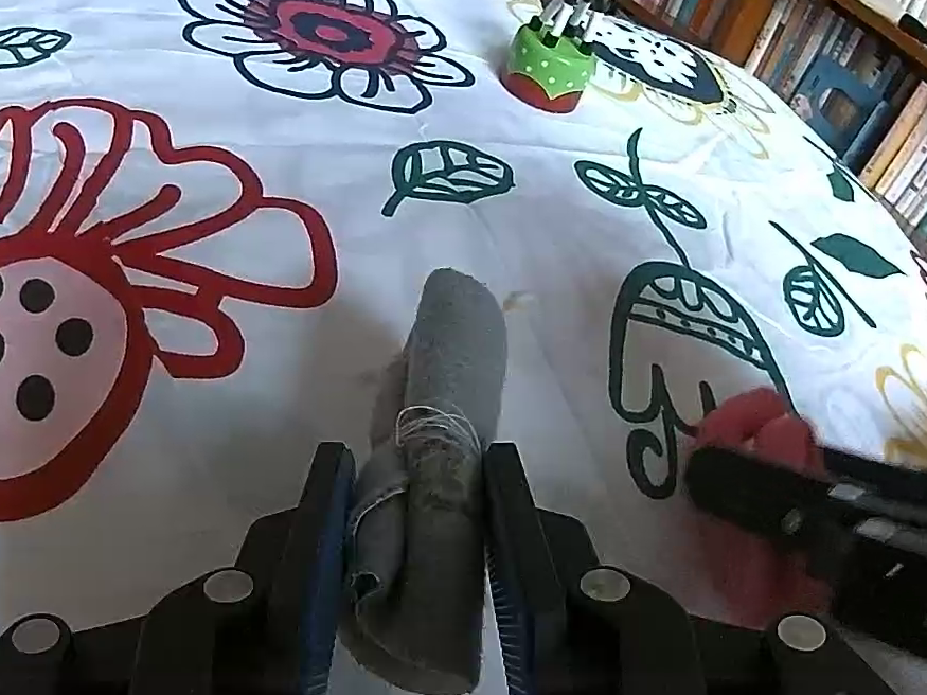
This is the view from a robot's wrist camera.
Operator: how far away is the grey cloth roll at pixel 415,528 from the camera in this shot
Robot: 10.7 cm.
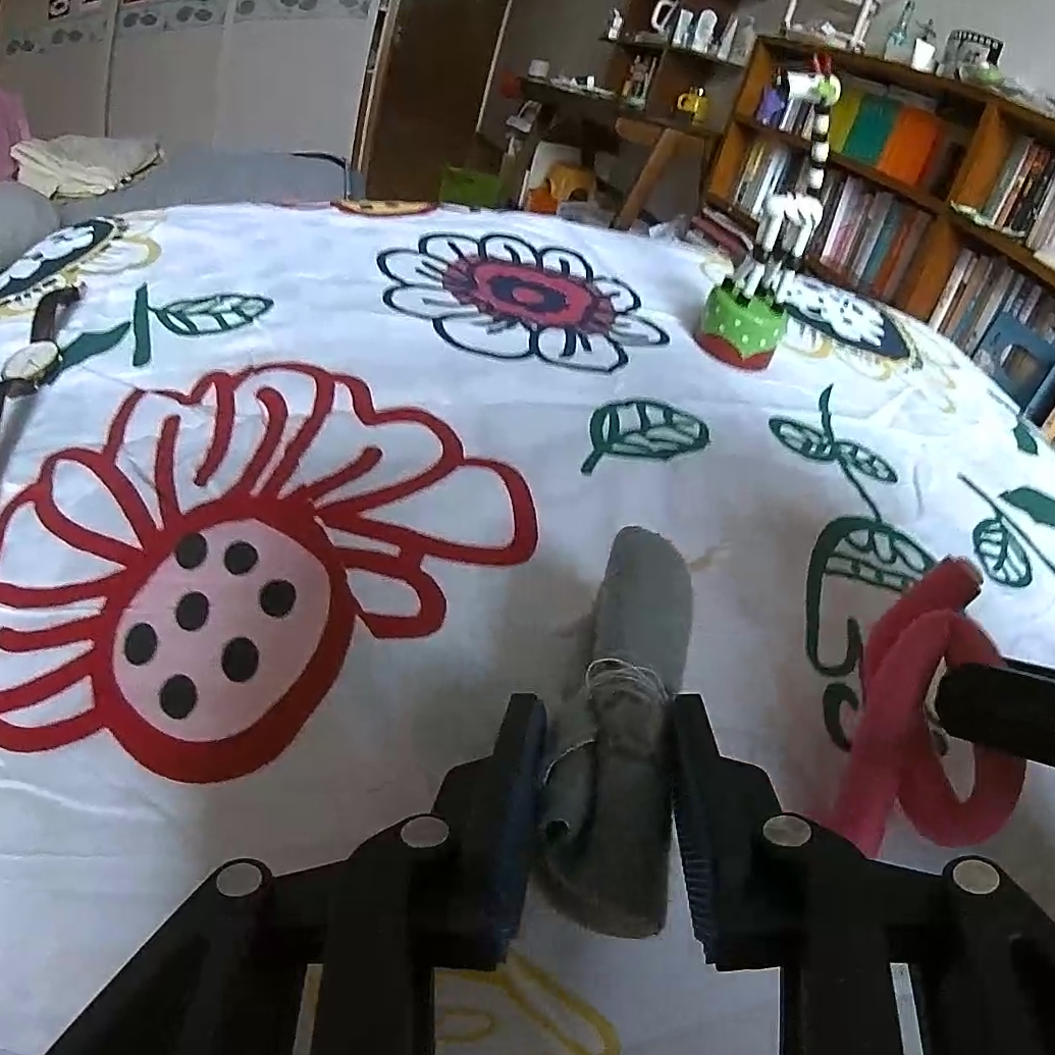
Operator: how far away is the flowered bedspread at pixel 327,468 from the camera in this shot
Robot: 18.5 cm.
